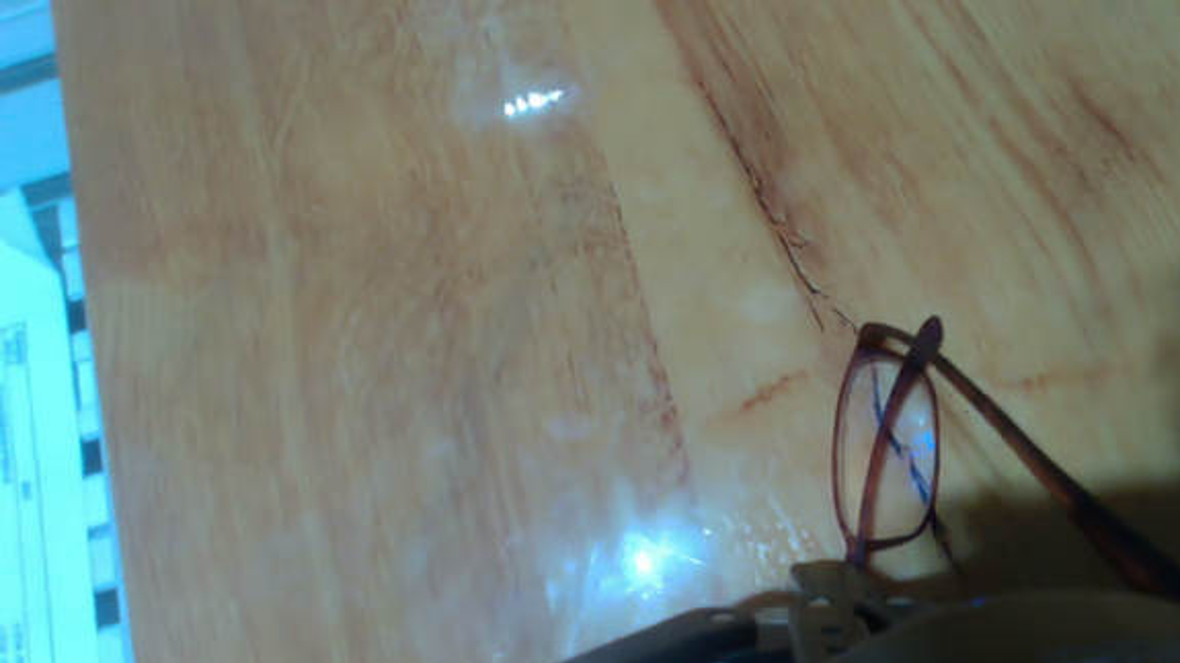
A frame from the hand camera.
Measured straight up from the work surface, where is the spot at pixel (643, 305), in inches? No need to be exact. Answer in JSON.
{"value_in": 0}
